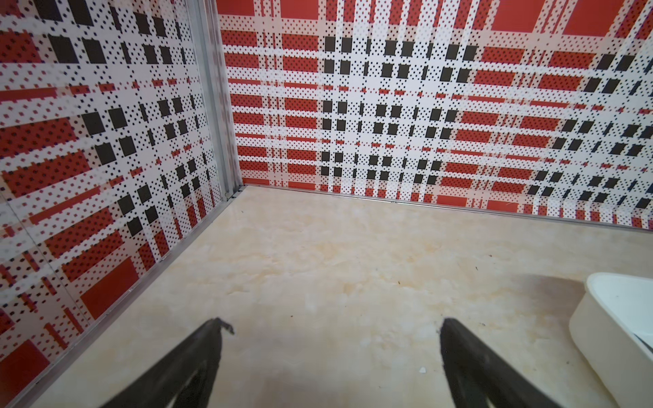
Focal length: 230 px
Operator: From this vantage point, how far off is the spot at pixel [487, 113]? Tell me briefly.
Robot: Around 455 millimeters.
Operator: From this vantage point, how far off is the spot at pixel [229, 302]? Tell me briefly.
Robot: Around 280 millimeters.
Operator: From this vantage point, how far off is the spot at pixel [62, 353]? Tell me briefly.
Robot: Around 248 millimeters.
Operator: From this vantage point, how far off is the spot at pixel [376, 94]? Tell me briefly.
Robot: Around 462 millimeters.
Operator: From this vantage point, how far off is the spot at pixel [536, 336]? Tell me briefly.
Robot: Around 262 millimeters.
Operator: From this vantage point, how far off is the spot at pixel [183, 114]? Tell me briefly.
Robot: Around 405 millimeters.
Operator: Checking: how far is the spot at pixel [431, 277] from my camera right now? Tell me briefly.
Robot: The camera is 331 millimeters from the spot at pixel [431, 277].
